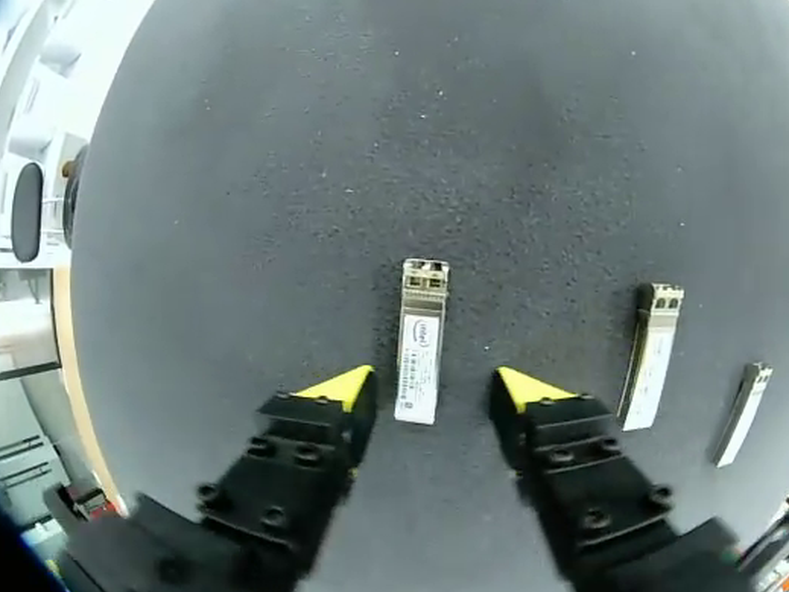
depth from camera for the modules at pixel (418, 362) 10.1 centimetres.
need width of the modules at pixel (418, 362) 1.4 centimetres.
